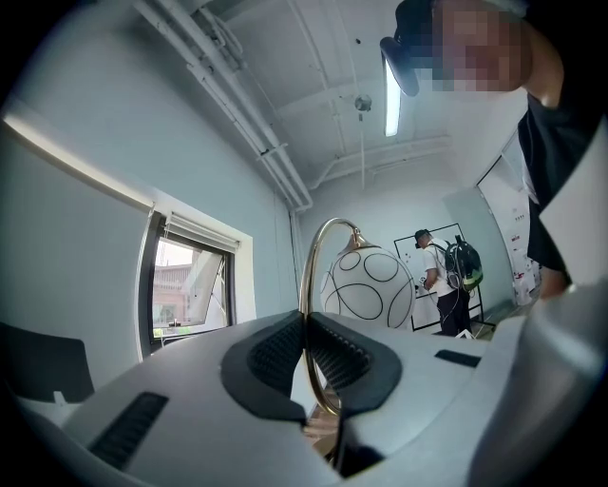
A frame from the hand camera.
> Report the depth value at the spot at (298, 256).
1.974 metres.
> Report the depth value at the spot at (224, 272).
1.132 metres.
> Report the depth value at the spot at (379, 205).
1.870 metres.
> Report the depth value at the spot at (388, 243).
1.719 metres.
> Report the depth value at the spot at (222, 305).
1.039 metres.
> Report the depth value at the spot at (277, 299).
1.376 metres.
